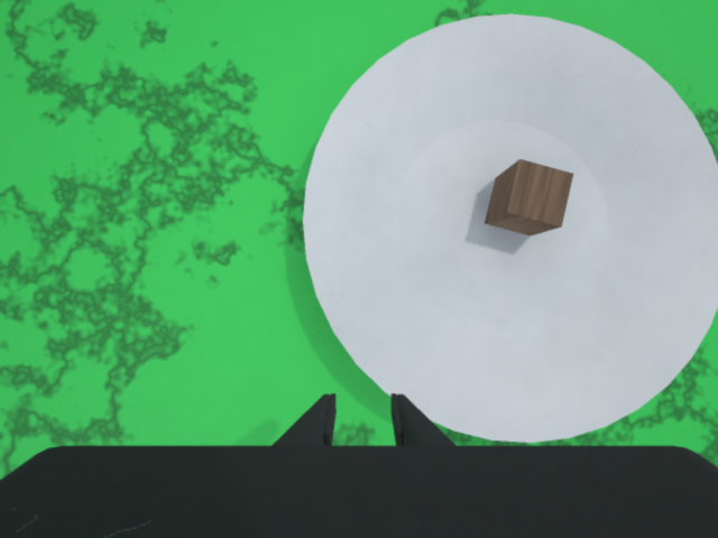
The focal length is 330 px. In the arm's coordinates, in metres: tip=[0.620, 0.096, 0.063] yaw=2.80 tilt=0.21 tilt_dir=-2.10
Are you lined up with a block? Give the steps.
Block: pixel (528, 198)
Going straight down, the gripper lands at: (358, 366)
Gap right in the picture ~ 0.083 m
Gap up in the picture ~ 0.087 m
Picture right, in the arm's axes = (cos(yaw), sin(yaw)) = (cos(2.80), sin(2.80)) = (-0.942, 0.335)
Picture up, in the arm's axes = (-sin(yaw), cos(yaw)) = (-0.335, -0.942)
Move = gap right * picture right + gap up * picture up = 0.083 * (-0.942, 0.335) + 0.087 * (-0.335, -0.942) = (-0.107, -0.054) m
Target = tip + move = (0.620, 0.096) + (-0.107, -0.054) = (0.513, 0.042) m
Distance to move = sqrt((-0.107)**2 + (-0.054)**2) = 0.120 m
Lined up (within 0.02 m)? 0.120 >= 0.02, so no
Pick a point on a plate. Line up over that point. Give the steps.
Plate: pixel (496, 290)
Going straight down, the gripper lands at: (358, 366)
Gap right in the picture ~ 0.078 m
Gap up in the picture ~ 0.041 m
Picture right, in the arm's axes = (cos(yaw), sin(yaw)) = (cos(2.80), sin(2.80)) = (-0.942, 0.335)
Picture up, in the arm's axes = (-sin(yaw), cos(yaw)) = (-0.335, -0.942)
Move = gap right * picture right + gap up * picture up = 0.078 * (-0.942, 0.335) + 0.041 * (-0.335, -0.942) = (-0.087, -0.012) m
Target = tip + move = (0.620, 0.096) + (-0.087, -0.012) = (0.533, 0.084) m
Distance to move = sqrt((-0.087)**2 + (-0.012)**2) = 0.088 m
Lined up before moving (within 0.02 m)? 0.088 >= 0.02, so no
